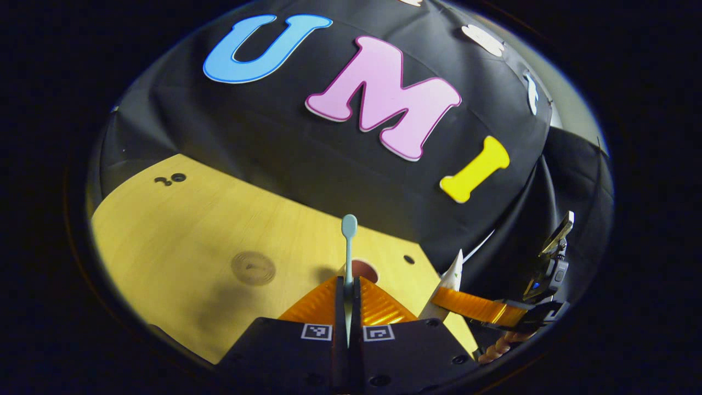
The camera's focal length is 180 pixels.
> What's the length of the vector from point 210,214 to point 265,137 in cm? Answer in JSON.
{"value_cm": 27.2}
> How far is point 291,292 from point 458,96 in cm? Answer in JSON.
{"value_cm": 71.1}
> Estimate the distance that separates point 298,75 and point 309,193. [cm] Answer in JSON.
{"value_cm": 39.6}
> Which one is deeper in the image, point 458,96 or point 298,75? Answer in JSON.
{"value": "point 458,96"}
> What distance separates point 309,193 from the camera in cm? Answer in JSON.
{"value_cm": 54.7}
